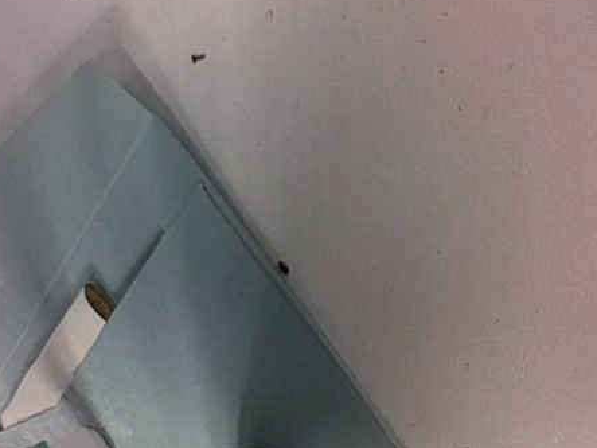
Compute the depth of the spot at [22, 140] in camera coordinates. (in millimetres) 110 mm
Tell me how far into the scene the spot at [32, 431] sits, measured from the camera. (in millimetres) 155 mm
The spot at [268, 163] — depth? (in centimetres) 7.5 cm
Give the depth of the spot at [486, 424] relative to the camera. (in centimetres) 6.6 cm
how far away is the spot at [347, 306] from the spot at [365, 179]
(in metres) 0.021 m
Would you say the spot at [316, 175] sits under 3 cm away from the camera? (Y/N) N
